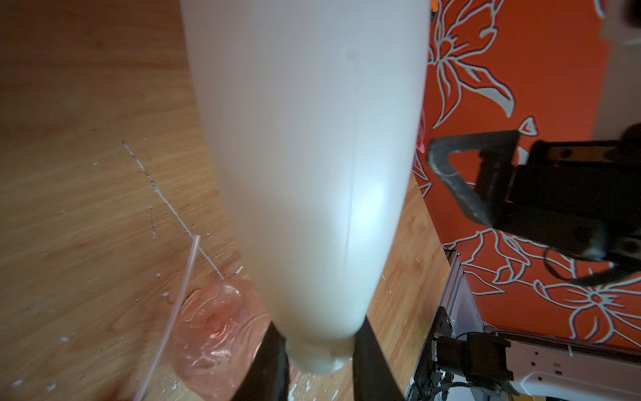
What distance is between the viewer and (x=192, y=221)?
23.9 centimetres

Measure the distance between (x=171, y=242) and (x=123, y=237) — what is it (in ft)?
0.121

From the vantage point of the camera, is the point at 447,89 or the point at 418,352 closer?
the point at 418,352

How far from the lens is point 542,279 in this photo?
0.604m

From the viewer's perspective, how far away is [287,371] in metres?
0.084

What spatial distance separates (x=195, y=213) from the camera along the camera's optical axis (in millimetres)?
243

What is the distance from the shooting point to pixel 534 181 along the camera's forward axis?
0.156m

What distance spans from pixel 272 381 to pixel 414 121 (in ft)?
0.254

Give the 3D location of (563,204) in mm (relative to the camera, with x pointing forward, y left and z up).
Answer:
(140, -149, -6)

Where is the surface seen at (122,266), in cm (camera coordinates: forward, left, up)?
(19.6, 17.7, -6.0)

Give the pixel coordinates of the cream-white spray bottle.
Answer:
(312, 173)

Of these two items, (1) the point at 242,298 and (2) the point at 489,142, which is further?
(1) the point at 242,298

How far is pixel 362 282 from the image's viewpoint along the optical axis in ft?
0.214

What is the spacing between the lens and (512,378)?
1.225ft

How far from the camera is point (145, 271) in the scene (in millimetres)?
206

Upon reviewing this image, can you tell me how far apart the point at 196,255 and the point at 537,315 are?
89.1cm

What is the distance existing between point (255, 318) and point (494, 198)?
0.861ft

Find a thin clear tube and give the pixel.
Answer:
(187,277)

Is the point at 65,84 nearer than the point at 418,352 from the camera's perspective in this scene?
Yes
